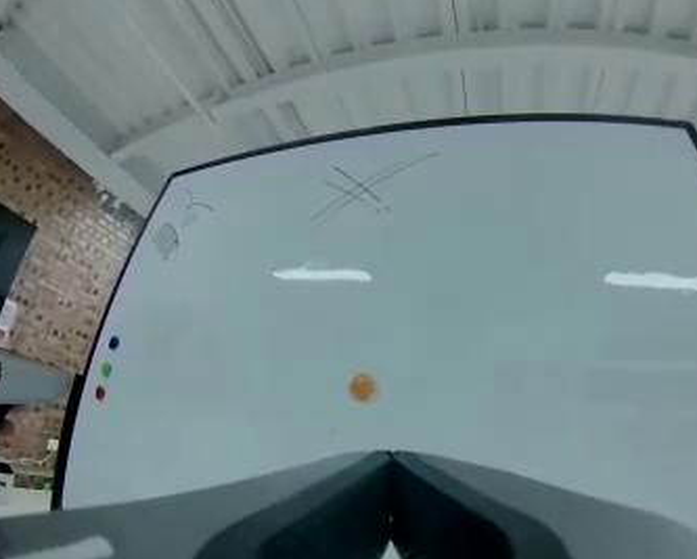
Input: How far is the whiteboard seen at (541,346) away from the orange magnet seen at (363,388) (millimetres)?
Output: approx 214 mm
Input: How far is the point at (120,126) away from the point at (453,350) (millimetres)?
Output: approx 2941 mm
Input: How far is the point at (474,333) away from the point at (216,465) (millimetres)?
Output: approx 393 mm
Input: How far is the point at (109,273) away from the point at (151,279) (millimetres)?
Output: approx 2290 mm
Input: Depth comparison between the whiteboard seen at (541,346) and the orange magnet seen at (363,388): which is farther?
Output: The more distant is the orange magnet.
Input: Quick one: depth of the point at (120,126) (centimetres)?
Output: I'd say 215.0 cm.
